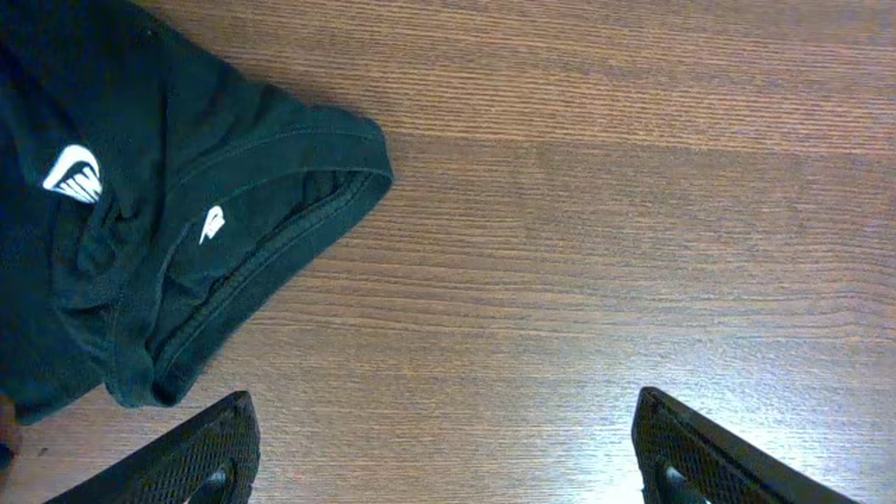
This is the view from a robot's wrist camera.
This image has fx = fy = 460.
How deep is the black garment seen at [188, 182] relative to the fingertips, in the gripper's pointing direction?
about 12.4cm
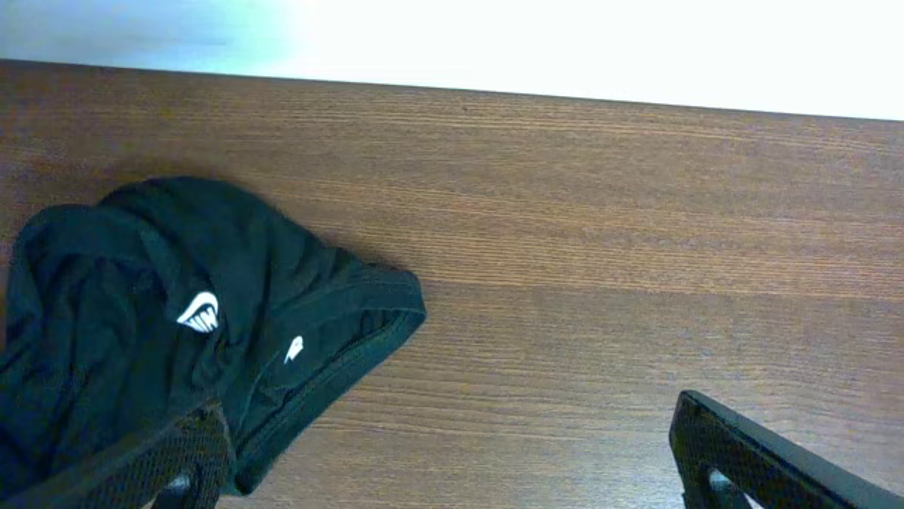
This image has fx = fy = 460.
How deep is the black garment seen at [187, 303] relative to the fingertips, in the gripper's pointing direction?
about 17.1cm
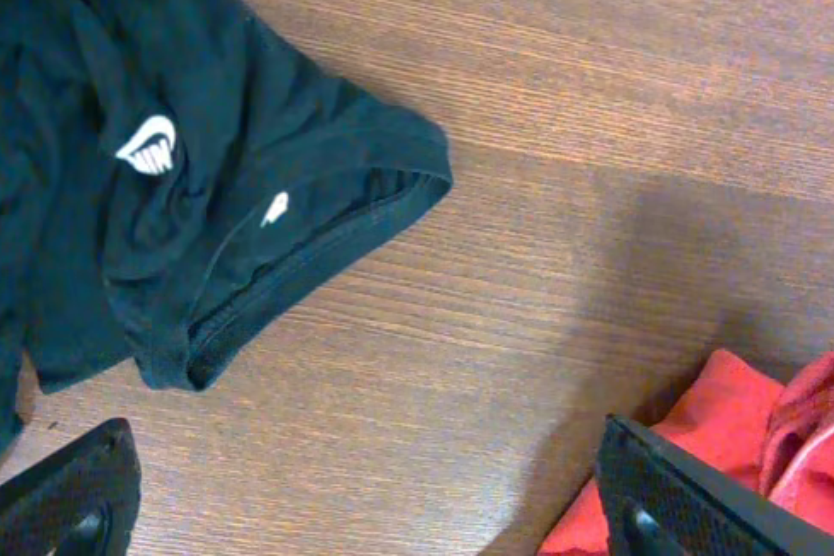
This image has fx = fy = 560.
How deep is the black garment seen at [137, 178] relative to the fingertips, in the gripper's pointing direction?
about 17.8cm
